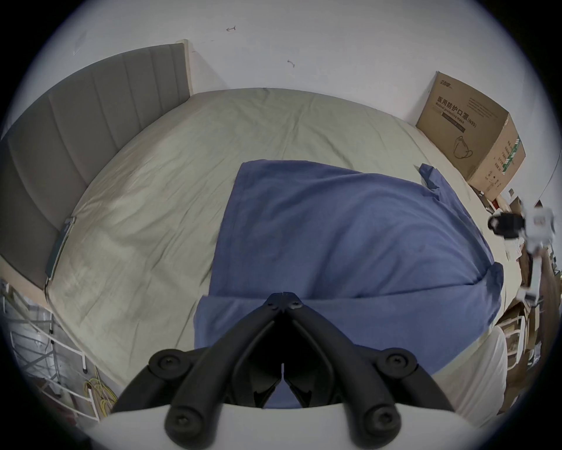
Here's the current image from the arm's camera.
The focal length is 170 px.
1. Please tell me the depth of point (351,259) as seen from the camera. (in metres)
0.189 metres
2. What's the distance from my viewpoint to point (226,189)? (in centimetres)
24.3 centimetres
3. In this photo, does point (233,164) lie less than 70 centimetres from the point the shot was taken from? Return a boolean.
True
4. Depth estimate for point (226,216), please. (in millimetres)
213 millimetres
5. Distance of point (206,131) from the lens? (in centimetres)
35.9 centimetres
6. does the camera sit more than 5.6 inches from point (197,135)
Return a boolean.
True
